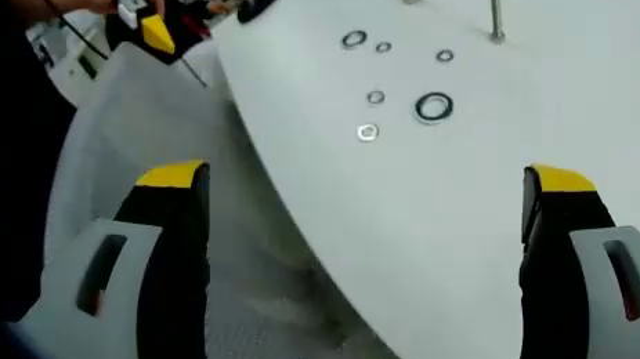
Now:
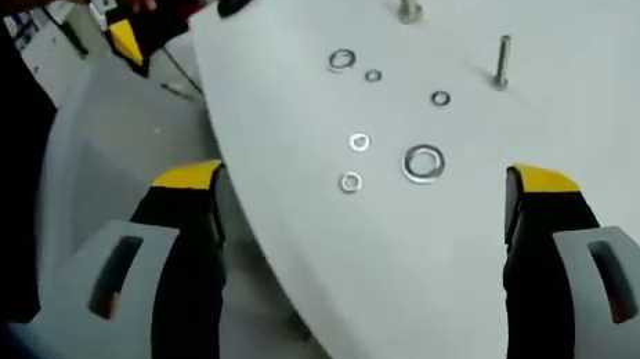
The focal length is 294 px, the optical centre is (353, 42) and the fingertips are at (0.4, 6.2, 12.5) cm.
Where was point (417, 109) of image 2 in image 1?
[425, 66]
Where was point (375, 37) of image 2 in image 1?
[382, 18]
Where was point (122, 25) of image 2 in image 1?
[154, 19]
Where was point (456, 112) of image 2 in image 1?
[460, 65]
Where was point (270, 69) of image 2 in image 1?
[289, 56]
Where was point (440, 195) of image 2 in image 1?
[450, 136]
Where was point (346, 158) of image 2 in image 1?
[362, 112]
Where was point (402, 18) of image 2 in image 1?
[406, 0]
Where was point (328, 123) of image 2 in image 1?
[344, 90]
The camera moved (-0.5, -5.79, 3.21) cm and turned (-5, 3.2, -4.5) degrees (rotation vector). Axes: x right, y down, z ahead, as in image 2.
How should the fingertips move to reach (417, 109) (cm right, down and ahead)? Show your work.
Match in image 1: (425, 66)
Lens distortion: small
Corrected for the turn = (425, 66) rotated by (5, -3.2, 4.5) degrees = (407, 45)
Parallax in y = 45 - 109 = -64 px
Pixels from centre = 45 - 42 = 3 px
Depth = (focal length · move down - pixels from centre · move ahead) / parallax = (294 · (-5.79) - 3 · 3.21) / (-64) = (-1702.26 - 9.63) / (-64) = -1711.89 / (-64) = 26.7 cm
Right of the camera ≈ 6.0 cm
Down from the camera ≈ 6.3 cm
From the fingertips = (right, down, depth) - fingertips = (6.0, 6.3, 26.7) - (0.4, 6.2, 12.5) = (5.6, 0.1, 14.2) cm
If I closed now, would that point be between the fingertips? no
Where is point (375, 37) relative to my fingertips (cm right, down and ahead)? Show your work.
Match in image 1: (382, 18)
Lens distortion: small
Corrected for the turn = (382, 18) rotated by (5, -3.2, 4.5) degrees = (369, -6)
Parallax in y = -6 - 37 = -43 px
Pixels from centre = -6 - 42 = -48 px
Depth = (focal length · move down - pixels from centre · move ahead) / parallax = (294 · (-5.79) - (-48) · 3.21) / (-43) = (-1702.26 - (-154.08)) / (-43) = -1548.18 / (-43) = 36.0 cm
Right of the camera = (x - centre x) · depth / focal length = (375 - 353) · 36.0 / 294 = 2.7 cm
Down from the camera = (y - centre y) · depth / focal length = (37 - 42) · 36.0 / 294 = -0.6 cm
From the fingertips = (right, down, depth) - fingertips = (2.7, -0.6, 36.0) - (0.4, 6.2, 12.5) = (2.3, -6.8, 23.5) cm
If I closed now, would that point be between the fingertips? no
